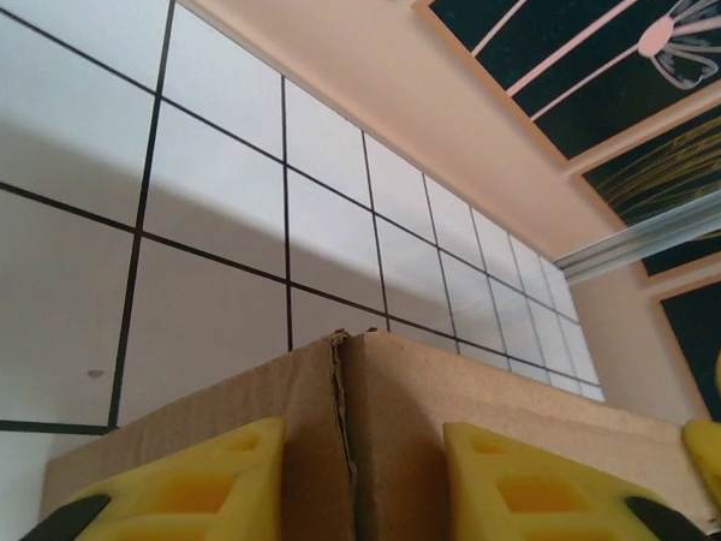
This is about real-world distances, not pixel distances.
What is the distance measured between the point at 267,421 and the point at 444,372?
40 mm

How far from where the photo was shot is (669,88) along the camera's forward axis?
0.522 m

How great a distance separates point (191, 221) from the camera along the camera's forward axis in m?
0.274

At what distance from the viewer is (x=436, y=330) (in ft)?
1.406

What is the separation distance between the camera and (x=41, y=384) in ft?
0.613

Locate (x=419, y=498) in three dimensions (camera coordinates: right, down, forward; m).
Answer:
(0.010, 0.040, 0.083)

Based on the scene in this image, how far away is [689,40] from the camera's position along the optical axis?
0.468m

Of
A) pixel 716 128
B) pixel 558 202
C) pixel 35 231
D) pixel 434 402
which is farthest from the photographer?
pixel 558 202

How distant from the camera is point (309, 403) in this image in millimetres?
91

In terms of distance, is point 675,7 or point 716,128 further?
point 716,128

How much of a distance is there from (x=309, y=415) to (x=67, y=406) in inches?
5.95

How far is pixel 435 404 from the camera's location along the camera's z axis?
99 millimetres

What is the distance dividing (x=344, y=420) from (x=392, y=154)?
0.443 m

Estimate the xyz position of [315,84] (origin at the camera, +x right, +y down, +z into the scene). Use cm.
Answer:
(-4.2, -17.4, 44.5)

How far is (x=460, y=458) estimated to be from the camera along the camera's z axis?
2.99 inches

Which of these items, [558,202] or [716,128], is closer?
[716,128]

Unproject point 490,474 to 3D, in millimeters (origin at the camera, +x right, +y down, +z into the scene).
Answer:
(19, 30, 70)

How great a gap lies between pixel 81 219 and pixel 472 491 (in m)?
0.225

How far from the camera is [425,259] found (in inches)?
18.32

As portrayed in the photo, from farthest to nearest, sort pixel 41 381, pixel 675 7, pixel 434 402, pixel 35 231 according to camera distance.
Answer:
pixel 675 7 → pixel 35 231 → pixel 41 381 → pixel 434 402

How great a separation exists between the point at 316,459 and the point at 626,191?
0.739 metres

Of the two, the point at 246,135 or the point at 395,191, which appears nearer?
the point at 246,135

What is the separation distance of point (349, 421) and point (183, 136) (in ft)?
0.853
